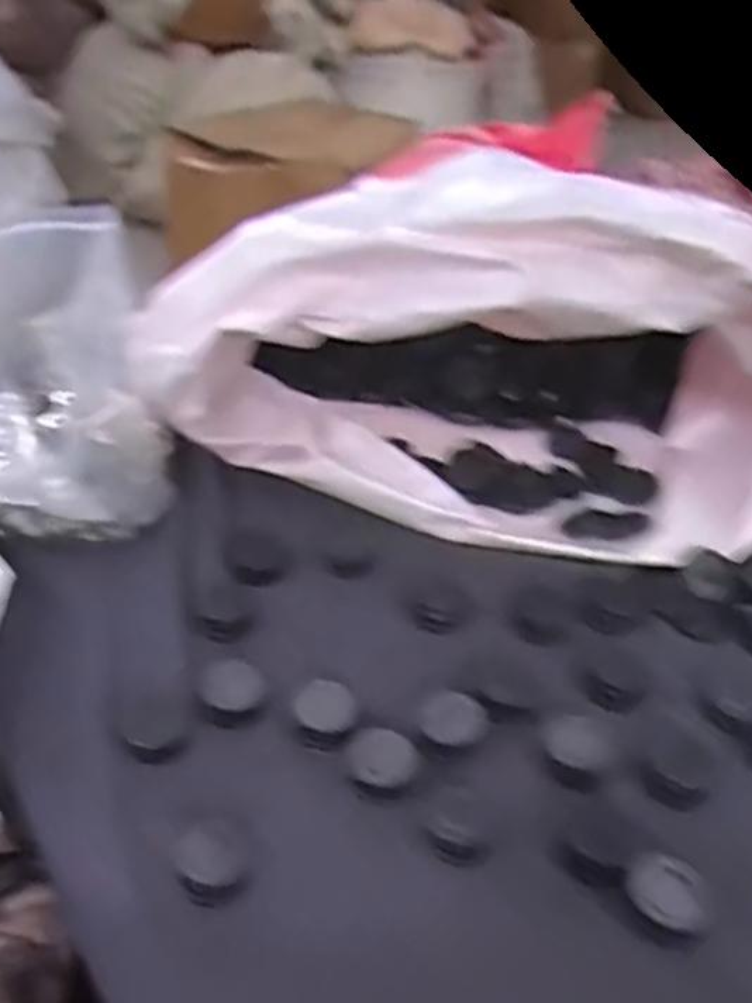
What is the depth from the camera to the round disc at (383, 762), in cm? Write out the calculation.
Edges: (345, 762), (421, 762)
True size parallel to the image plane ≈ 3.8 cm
Size in pixels = 421 - 345 = 76 px
Focal length ≈ 870 px
Distance = focal length * true size / size in pixels = 870 * 3.8 / 76 = 43.5 cm
